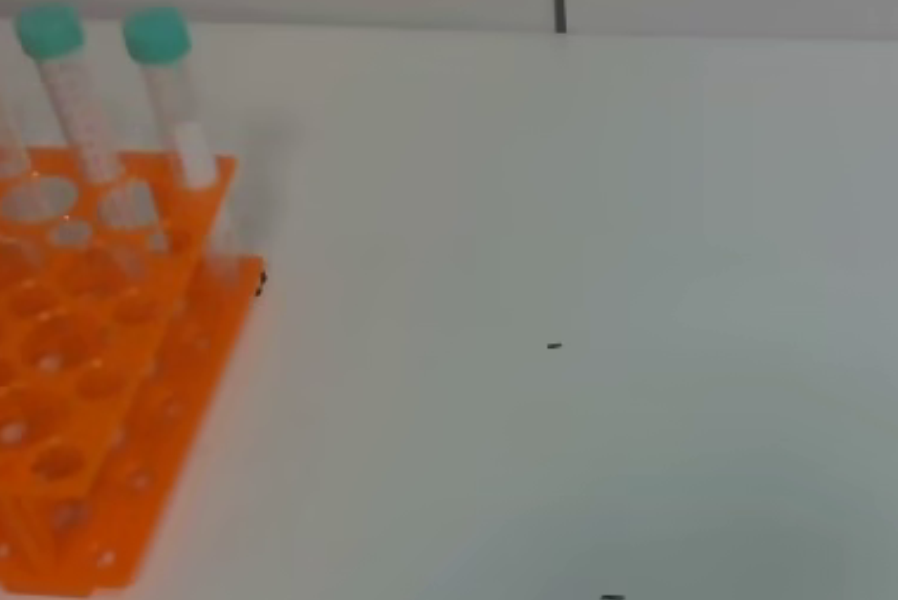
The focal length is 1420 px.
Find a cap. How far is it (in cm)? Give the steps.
Pixel: (157, 32)
Edges: (127, 42), (187, 29)
Span in the image = sqrt((187 - 127)^2 + (42 - 29)^2) = 61 px
Real span: about 2.0 cm
Distance = focal length * real span / span in the image = 1420 * 2.0 / 61 = 46.6 cm
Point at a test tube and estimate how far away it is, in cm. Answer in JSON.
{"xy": [50, 36], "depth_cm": 47.8}
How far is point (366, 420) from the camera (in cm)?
51.9
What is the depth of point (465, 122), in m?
0.64
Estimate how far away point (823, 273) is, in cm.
56.1
